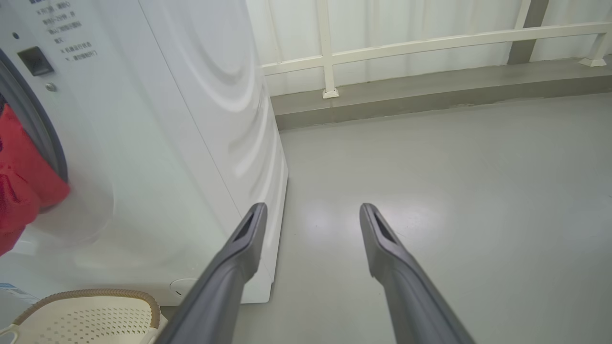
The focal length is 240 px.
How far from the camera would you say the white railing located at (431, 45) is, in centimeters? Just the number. 94.6
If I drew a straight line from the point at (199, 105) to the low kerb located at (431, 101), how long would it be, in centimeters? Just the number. 97.1
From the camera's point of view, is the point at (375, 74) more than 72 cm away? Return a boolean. true
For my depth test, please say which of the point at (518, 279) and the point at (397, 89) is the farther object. point at (397, 89)
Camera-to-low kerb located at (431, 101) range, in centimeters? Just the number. 94.6
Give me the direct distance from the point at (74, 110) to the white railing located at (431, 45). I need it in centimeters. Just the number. 117.0
